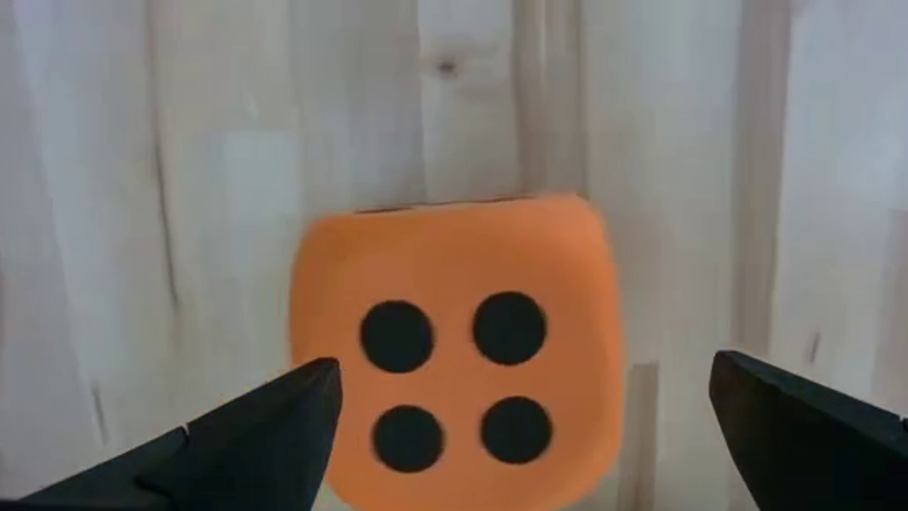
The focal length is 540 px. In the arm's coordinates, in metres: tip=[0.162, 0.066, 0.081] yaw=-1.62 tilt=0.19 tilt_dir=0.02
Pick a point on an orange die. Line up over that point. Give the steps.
Orange die: pixel (455, 356)
Spot straight below the gripper: (535, 364)
Error right in the picture: about -0.018 m
Error up in the picture: about 0.002 m
Picture right, in the arm's axes = (cos(yaw), sin(yaw)) = (cos(-1.62), sin(-1.62)) = (-0.049, -0.999)
Picture up, in the arm's axes = (-sin(yaw), cos(yaw)) = (0.999, -0.049)
Move = error right * picture right + error up * picture up = -0.018 * (-0.049, -0.999) + 0.002 * (0.999, -0.049) = (0.003, 0.018) m
New position = tip + move = (0.162, 0.066) + (0.003, 0.018) = (0.165, 0.084) m
Length of the move = sqrt(0.003^2 + 0.018^2) = 0.018 m
Lined up already (within 0.02 m)? 0.018 < 0.02, so yes
